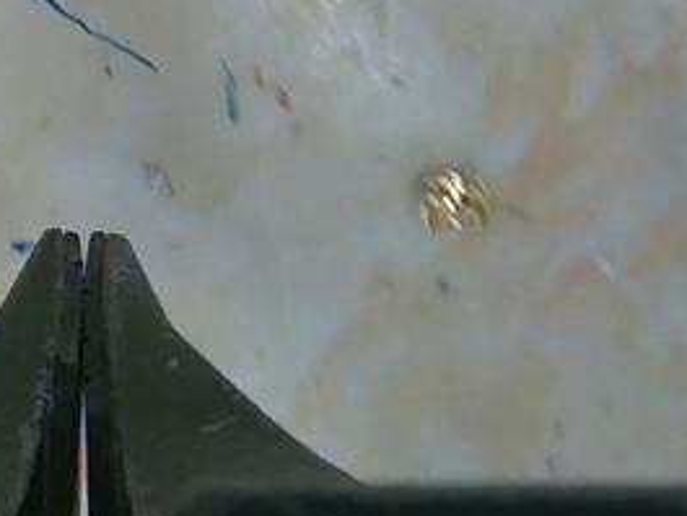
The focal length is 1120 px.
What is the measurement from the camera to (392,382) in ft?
0.708

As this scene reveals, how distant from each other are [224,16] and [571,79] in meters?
0.064

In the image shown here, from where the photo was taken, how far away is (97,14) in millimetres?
180

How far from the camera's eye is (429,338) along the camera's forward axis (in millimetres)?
215

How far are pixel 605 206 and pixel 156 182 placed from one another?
8.2 centimetres

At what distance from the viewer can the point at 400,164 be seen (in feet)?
0.669

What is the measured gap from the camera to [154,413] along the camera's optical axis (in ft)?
0.288

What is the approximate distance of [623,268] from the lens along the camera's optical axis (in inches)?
8.77

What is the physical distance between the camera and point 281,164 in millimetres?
197

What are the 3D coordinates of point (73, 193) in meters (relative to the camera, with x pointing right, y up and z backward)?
(-0.046, 0.011, -0.188)

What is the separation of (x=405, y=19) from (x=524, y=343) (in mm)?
65

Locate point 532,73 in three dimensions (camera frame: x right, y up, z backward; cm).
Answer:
(3.2, 3.3, -20.7)

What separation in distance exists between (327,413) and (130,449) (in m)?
0.136

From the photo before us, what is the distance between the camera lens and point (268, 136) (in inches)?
7.68

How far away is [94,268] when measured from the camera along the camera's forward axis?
128mm

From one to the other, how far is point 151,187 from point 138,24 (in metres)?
0.028

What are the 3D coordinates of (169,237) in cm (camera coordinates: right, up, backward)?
(-3.0, 0.3, -19.5)
